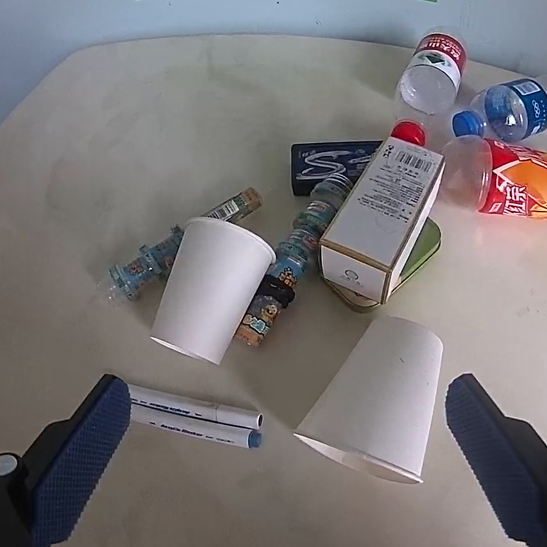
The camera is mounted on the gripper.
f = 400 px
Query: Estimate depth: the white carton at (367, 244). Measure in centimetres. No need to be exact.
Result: 23 centimetres
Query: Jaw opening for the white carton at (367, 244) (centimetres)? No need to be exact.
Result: 5 centimetres
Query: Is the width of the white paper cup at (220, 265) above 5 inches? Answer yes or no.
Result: no
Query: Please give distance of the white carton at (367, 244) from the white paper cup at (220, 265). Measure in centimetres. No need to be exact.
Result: 9 centimetres
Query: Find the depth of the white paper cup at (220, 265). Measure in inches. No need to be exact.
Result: 10 inches
